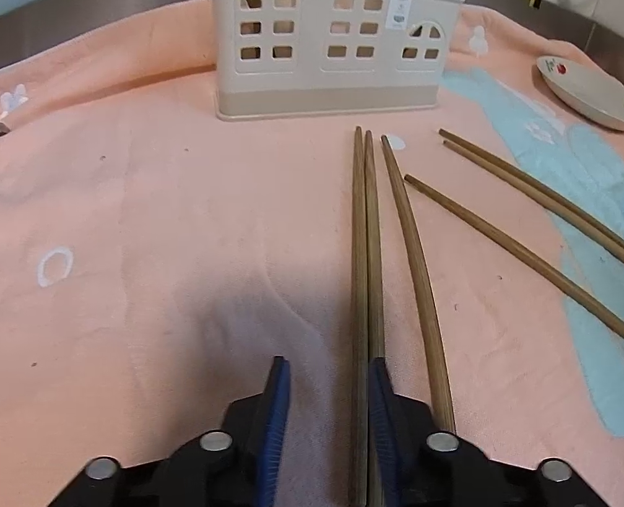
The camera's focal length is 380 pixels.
**Which is the far one, point (108, 130) or point (523, 484)?**
point (108, 130)

**How far away from the viewer does point (494, 317) sit? (Unit: inches)**
6.6 in

**Let me know the depth of point (463, 460). (Unit: inches)**
2.6 in

**Distance from camera to point (335, 90): does it exceed 15 in?**
no

**Point (277, 119) closer than 20 in to the lens?**
yes

